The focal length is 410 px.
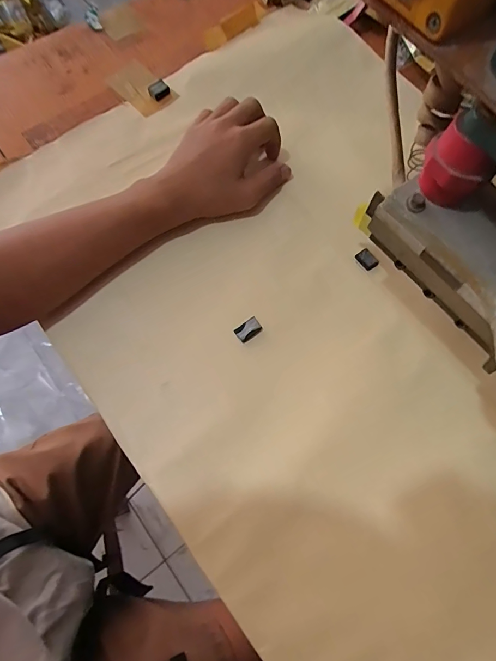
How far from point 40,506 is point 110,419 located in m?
0.30

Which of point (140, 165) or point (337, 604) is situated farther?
point (140, 165)

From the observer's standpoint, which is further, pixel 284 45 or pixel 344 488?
pixel 284 45

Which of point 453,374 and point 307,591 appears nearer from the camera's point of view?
point 307,591

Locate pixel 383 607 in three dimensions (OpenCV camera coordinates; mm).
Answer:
(92, 187, 276)

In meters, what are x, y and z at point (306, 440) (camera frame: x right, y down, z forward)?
(0.045, 0.085, 0.314)

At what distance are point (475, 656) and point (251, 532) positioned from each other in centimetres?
16.1

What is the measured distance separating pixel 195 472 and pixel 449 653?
203 mm

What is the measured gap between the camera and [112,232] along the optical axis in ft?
1.13

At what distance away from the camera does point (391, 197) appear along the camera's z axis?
0.822 feet

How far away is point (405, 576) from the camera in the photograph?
0.28 m

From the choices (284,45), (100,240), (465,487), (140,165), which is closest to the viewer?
(465,487)

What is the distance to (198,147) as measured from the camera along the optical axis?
36.7cm

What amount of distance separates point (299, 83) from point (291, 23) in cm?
11.4

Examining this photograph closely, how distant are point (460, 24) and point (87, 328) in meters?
0.32

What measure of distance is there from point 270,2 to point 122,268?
0.42 metres

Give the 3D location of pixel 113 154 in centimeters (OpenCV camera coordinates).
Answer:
(-13.8, -18.1, 41.8)

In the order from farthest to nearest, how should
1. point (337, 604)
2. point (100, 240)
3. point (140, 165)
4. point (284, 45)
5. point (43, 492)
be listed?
point (43, 492), point (284, 45), point (140, 165), point (100, 240), point (337, 604)

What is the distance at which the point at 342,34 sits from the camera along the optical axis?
465 mm

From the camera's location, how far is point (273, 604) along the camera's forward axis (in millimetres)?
276

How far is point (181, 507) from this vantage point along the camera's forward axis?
294 mm

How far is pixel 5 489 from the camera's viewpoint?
52.5 cm

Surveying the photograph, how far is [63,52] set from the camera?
50.1 centimetres
